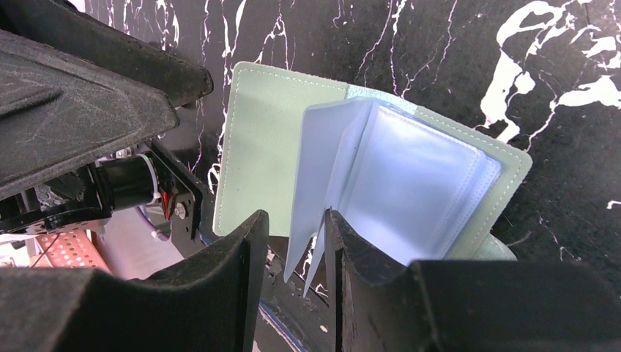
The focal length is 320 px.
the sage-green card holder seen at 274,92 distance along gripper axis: 5.6 cm.
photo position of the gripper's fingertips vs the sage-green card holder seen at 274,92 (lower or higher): Lower.
